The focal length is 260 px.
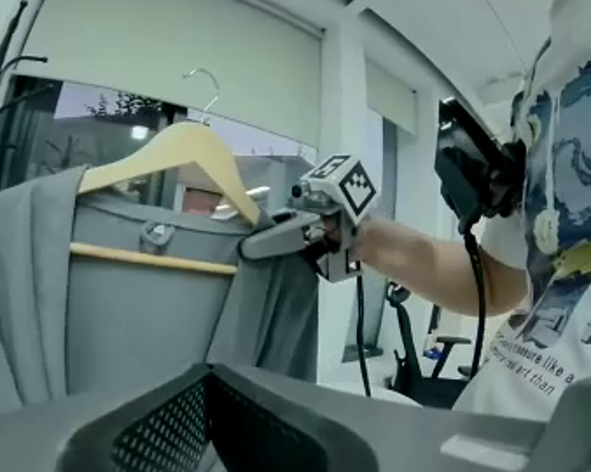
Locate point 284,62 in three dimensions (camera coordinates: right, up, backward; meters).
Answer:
(-0.014, 0.924, -1.291)

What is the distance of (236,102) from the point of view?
112.9 centimetres

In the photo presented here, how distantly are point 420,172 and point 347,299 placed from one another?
1.247 m

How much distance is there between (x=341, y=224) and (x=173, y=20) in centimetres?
129.3

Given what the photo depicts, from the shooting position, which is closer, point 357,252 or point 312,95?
point 357,252

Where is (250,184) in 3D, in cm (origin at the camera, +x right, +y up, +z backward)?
(-23.1, 28.0, -140.0)

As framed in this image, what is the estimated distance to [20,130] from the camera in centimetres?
65.8

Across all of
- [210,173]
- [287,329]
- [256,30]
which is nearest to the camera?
[210,173]

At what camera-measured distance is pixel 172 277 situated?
9.69 inches

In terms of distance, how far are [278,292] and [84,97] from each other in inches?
48.03

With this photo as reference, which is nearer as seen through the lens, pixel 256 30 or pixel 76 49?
pixel 76 49

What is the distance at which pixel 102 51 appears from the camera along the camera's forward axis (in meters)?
0.764

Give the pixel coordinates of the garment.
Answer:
[133, 312]

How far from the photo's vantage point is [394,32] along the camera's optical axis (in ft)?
5.293

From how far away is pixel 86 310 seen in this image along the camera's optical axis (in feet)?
0.616

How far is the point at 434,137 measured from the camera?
1960 millimetres

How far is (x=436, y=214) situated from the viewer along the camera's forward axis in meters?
1.937

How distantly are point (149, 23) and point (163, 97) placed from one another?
1.282 feet
